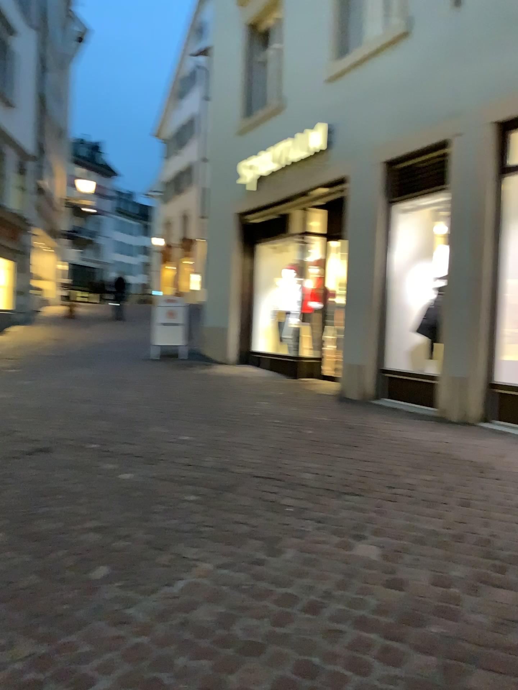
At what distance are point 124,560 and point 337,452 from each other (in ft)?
6.31

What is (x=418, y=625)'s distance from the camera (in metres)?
2.08

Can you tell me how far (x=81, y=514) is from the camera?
3.19 m

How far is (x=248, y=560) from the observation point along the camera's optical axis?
2.61m

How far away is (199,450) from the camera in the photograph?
434cm

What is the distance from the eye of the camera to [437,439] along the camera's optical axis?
448 centimetres

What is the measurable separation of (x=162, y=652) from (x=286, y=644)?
1.42ft

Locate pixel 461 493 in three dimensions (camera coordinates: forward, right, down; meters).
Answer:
(3.28, 1.16, 0.89)

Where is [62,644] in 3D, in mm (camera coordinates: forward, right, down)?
(2055, -703, 1101)

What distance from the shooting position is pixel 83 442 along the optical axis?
4645 mm

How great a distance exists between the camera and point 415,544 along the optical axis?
2.68 m

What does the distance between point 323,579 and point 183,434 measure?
8.38 ft

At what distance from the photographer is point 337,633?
2.05 meters

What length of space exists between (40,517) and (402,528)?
195cm

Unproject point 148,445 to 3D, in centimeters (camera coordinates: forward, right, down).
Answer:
(452, -86, 85)

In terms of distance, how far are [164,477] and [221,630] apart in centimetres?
172

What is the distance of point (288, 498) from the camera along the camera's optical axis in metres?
3.31
